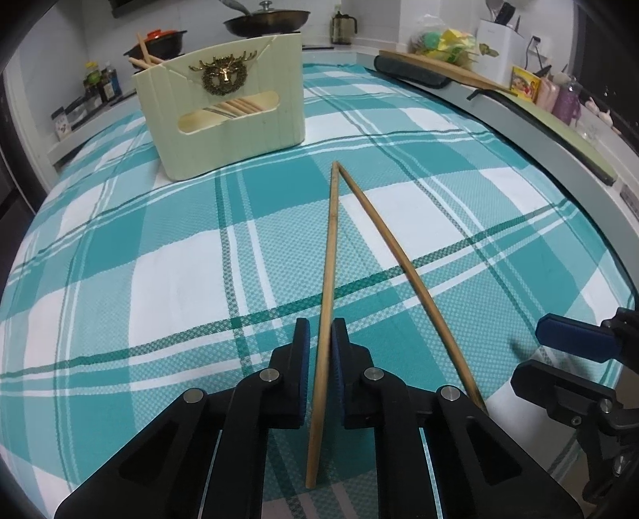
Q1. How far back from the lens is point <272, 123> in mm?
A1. Roughly 213 millimeters.

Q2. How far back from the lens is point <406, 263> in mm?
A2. Roughly 147 millimeters.

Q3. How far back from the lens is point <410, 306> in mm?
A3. Roughly 133 millimeters.

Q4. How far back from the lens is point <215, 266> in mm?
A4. Roughly 150 millimeters.

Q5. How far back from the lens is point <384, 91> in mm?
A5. Roughly 397 millimeters.

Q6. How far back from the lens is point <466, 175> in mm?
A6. Roughly 217 millimeters.

